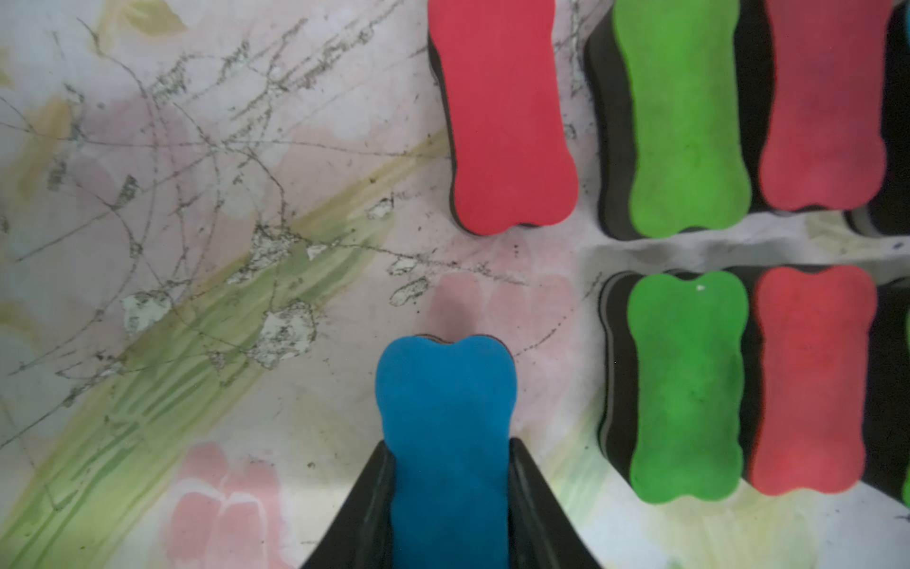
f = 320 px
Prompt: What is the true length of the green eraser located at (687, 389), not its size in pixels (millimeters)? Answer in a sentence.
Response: The actual length of the green eraser located at (687, 389) is close to 69 mm.

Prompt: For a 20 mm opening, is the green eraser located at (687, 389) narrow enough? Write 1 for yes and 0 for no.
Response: 0

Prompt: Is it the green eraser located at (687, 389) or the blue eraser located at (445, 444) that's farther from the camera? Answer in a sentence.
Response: Comparing the green eraser located at (687, 389) with the blue eraser located at (445, 444), the object at greater depth is the green eraser.

